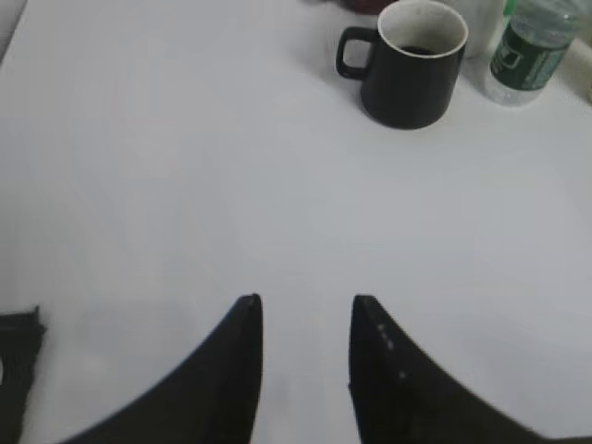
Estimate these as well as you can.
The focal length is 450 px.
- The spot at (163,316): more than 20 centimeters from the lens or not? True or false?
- true
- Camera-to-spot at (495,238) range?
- around 38.8 centimeters
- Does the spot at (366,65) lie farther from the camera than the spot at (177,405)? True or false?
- true
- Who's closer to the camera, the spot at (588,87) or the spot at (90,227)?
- the spot at (90,227)
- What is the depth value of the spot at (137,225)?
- around 39.0 centimeters
